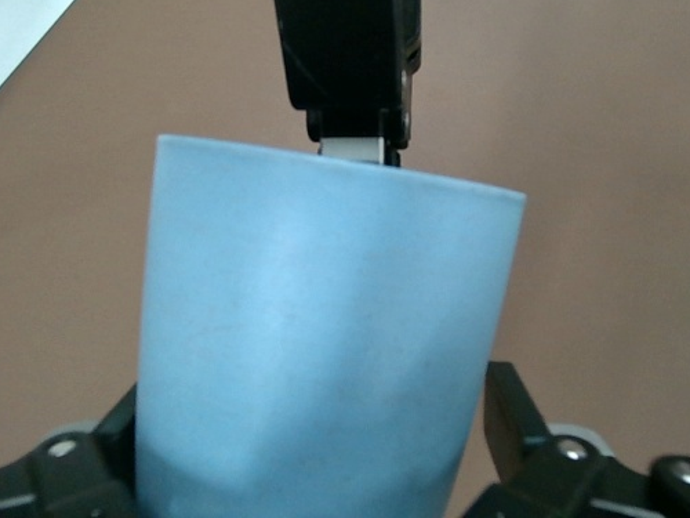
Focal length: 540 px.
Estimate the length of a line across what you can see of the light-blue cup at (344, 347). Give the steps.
Real size ≈ 6.8 cm
Edge pixels: (143, 325), (486, 363)
Size in the image = √((486 − 143)² + (363 − 325)²) = 345 px
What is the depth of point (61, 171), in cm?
61.4
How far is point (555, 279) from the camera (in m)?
0.59
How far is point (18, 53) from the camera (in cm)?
66.6
